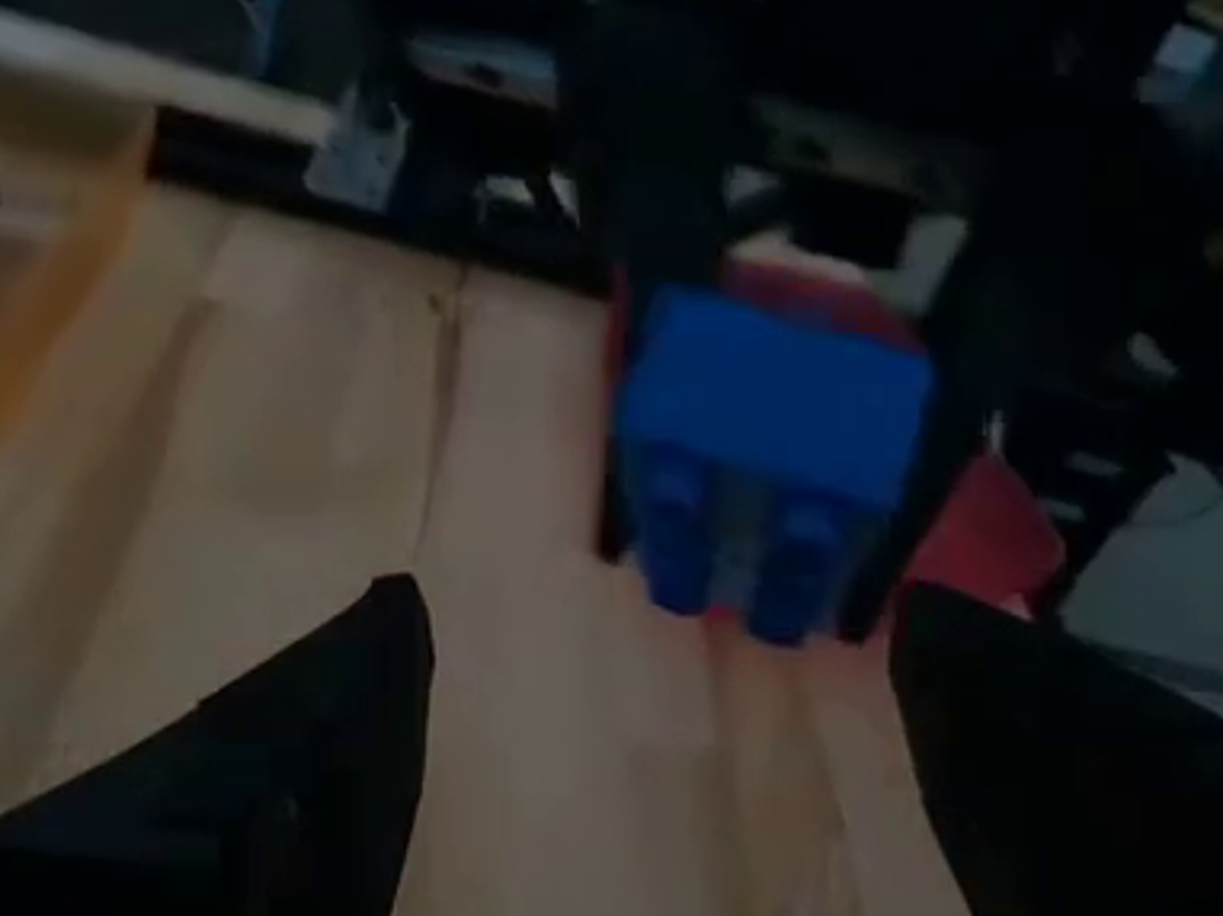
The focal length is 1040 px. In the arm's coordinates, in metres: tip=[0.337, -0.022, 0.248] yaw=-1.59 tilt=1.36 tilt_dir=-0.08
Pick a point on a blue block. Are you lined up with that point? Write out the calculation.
Blue block: pixel (773, 405)
Going straight down, the gripper lands: below the image
Error right in the image ≈ 0.005 m
Error up in the image ≈ 0.020 m
Image right, in the arm's axes = (cos(yaw), sin(yaw)) = (cos(-1.59), sin(-1.59)) = (-0.019, -1.000)
Image up, in the arm's axes = (-sin(yaw), cos(yaw)) = (1.000, -0.019)
Move = error right × image right + error up × image up = 0.005 × (-0.019, -1.000) + 0.020 × (1.000, -0.019) = (0.020, -0.005) m
Goal = tip + move = (0.337, -0.022) + (0.020, -0.005) = (0.357, -0.027) m
Length of the move = √(0.020² + (-0.005)²) = 0.021 m
Lined up (within 0.02 m)? 0.021 ≥ 0.02, so no
